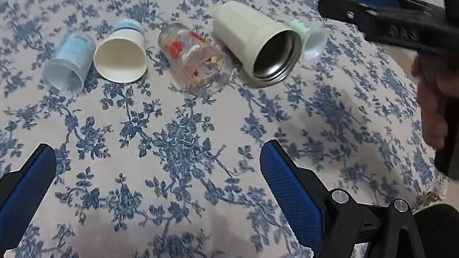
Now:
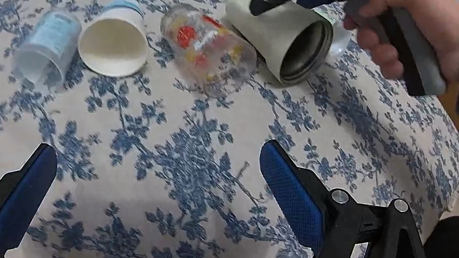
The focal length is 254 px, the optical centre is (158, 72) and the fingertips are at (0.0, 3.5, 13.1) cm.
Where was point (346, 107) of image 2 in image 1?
[318, 102]
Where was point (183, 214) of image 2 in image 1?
[173, 181]
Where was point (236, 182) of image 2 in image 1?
[215, 159]
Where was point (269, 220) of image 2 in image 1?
[241, 188]
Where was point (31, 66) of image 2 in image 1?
[57, 76]
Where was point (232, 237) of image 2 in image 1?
[210, 200]
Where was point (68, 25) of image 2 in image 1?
[85, 43]
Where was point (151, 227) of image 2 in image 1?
[149, 191]
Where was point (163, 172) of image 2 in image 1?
[159, 152]
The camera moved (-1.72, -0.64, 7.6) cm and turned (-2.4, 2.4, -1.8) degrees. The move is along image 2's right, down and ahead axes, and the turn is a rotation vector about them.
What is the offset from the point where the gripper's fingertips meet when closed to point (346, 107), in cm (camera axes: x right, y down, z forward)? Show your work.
In image 1: (318, 102)
Lens distortion: too large to triangulate
Depth ≈ 25.6 cm
Right of the camera ≈ 23.8 cm
Down from the camera ≈ 4.4 cm
Offset = (right, down, depth) − fingertips = (23.8, 4.4, 25.6) − (0.0, 3.5, 13.1) = (23.8, 0.9, 12.5) cm
Between the fingers? no
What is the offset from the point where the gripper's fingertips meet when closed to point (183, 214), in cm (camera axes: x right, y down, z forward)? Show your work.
In image 1: (173, 181)
Lens distortion: too large to triangulate
Depth ≈ 17.1 cm
Right of the camera ≈ 1.8 cm
Down from the camera ≈ 10.7 cm
Offset = (right, down, depth) − fingertips = (1.8, 10.7, 17.1) − (0.0, 3.5, 13.1) = (1.8, 7.2, 4.0) cm
Between the fingers? no
